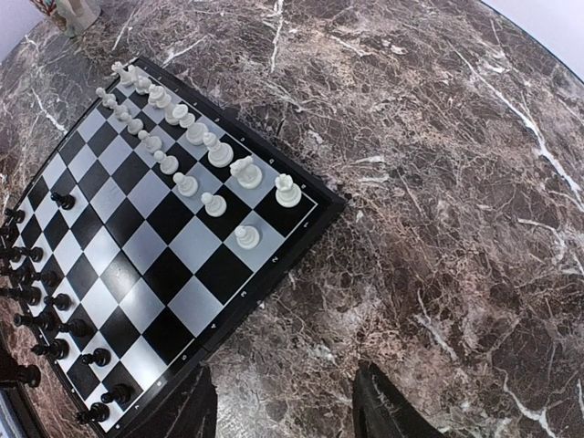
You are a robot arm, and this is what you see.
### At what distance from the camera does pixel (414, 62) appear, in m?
about 0.256 m

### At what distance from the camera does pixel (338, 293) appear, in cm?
about 21.4 cm

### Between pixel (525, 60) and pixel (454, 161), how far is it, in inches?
about 7.1 in

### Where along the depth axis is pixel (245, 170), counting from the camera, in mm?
about 216 mm

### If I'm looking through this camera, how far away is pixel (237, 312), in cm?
about 20.5 cm

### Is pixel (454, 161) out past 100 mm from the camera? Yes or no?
yes

